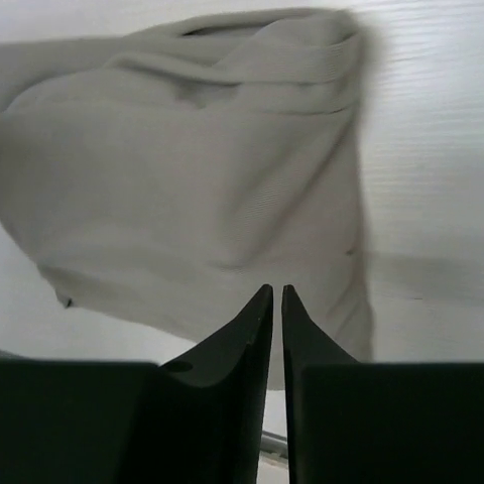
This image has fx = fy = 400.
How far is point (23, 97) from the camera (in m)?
0.277
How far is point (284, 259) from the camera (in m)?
0.238
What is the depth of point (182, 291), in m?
0.292
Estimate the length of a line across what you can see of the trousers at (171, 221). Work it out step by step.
Actual size ≈ 22.9 cm
Endpoints: (168, 24), (174, 334)
Size in pixels = √((174 - 168)² + (334 - 24)²) = 310 px
